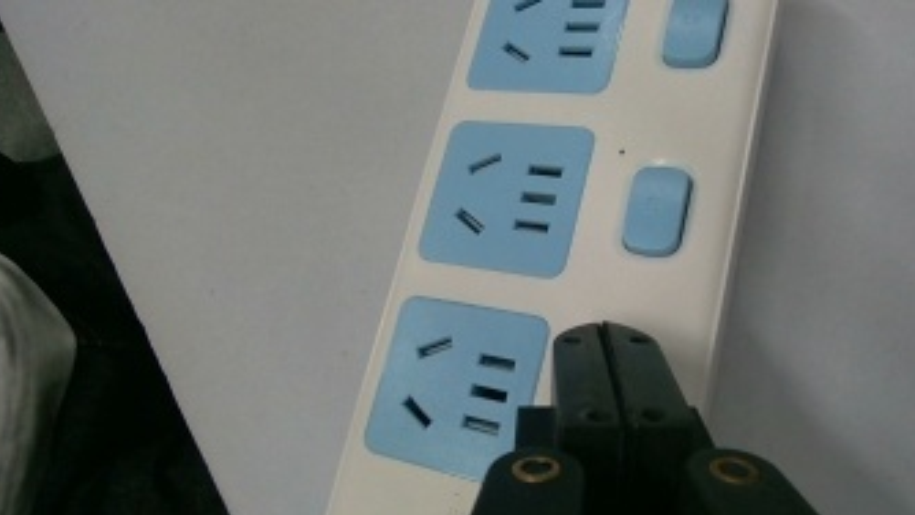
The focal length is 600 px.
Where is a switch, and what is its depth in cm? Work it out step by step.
Location: (661, 184)
Endpoints: (649, 256), (664, 167)
Size in the image = √((664 - 649)² + (256 - 167)²) = 90 px
Physical size ≈ 1.9 cm
Depth = focal length · physical size / size in the image = 600 · 1.9 / 90 = 12.7 cm
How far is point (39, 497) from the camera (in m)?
0.286
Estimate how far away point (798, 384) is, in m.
0.131
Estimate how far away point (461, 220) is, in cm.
13.0
